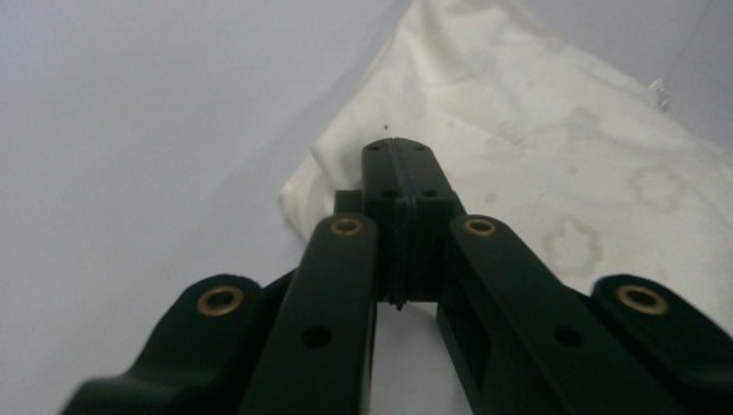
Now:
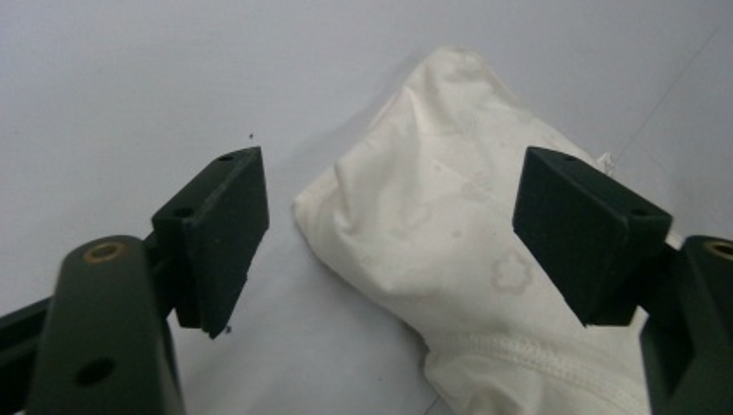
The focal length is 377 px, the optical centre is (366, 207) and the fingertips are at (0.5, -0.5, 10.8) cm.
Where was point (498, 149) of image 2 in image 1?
[525, 90]
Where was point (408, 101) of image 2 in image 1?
[405, 46]
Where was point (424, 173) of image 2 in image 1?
[435, 133]
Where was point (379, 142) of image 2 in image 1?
[365, 108]
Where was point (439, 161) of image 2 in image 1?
[453, 115]
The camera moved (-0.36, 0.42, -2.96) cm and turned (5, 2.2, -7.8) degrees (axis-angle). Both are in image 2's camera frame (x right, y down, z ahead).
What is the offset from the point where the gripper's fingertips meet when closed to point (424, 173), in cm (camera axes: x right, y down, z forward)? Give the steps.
In image 1: (435, 133)
Lens distortion: small
Without the rotation = (435, 133) rotated by (-5, -2.2, 7.8) degrees = (426, 176)
Disparity in y = 176 - 173 = 3 px, too small to triangulate
Estimated depth ≈ 16.8 cm
Right of the camera = (x - centre x) · depth / focal length = (424 - 366) · 16.8 / 377 = 2.6 cm
Down from the camera = (y - centre y) · depth / focal length = (173 - 207) · 16.8 / 377 = -1.5 cm
From the fingertips = (right, down, depth) - fingertips = (2.6, -1.5, 16.8) - (0.5, -0.5, 10.8) = (2.1, -1.0, 6.0) cm
If I closed now, would that point be between the fingertips? no
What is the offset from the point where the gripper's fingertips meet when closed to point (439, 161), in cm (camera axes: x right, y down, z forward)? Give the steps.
In image 1: (453, 115)
Lens distortion: small
Without the rotation = (453, 115) rotated by (-5, -2.2, 7.8) degrees = (446, 161)
Disparity in x = 446 - 439 = 7 px, too small to triangulate
Estimated depth ≈ 17.3 cm
Right of the camera = (x - centre x) · depth / focal length = (439 - 366) · 17.3 / 377 = 3.3 cm
Down from the camera = (y - centre y) · depth / focal length = (161 - 207) · 17.3 / 377 = -2.1 cm
From the fingertips = (right, down, depth) - fingertips = (3.3, -2.1, 17.3) - (0.5, -0.5, 10.8) = (2.8, -1.6, 6.5) cm
If I closed now, would that point be between the fingertips? no
